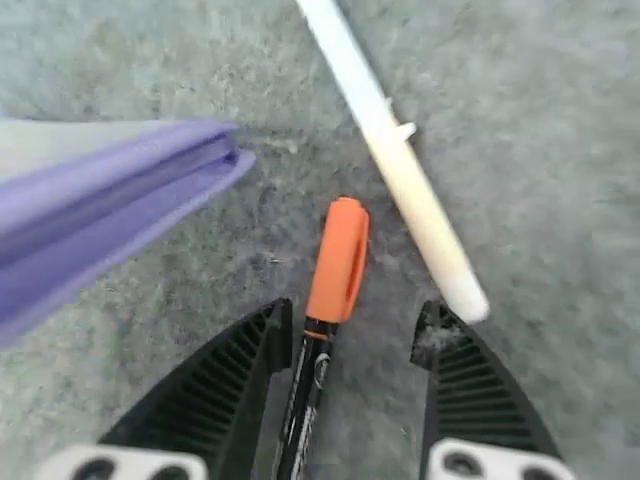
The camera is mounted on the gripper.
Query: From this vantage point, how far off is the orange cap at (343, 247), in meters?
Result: 0.15m
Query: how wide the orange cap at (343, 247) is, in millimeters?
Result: 15mm
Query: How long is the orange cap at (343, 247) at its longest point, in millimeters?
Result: 42mm
